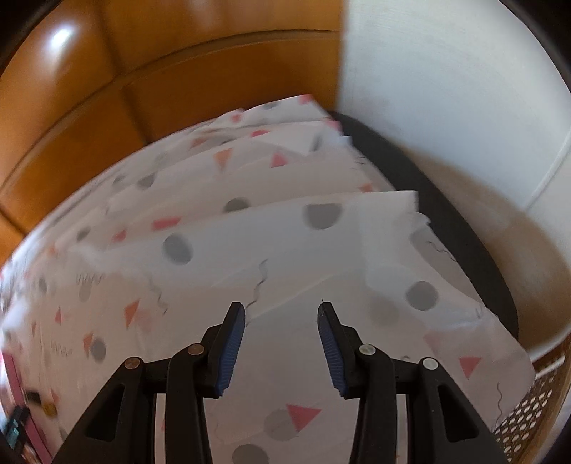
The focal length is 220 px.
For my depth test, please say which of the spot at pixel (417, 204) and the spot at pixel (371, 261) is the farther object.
The spot at pixel (417, 204)
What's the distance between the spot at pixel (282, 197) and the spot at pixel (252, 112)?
14.4 centimeters
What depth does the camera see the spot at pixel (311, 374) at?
15.9 centimeters
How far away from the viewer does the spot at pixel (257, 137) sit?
26.0 centimeters
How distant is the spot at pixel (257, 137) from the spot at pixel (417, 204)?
22.7 centimeters
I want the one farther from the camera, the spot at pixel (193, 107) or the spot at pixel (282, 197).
The spot at pixel (193, 107)
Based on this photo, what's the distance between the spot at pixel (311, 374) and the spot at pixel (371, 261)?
10.7 centimeters
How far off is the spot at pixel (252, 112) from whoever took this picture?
27.1 centimeters
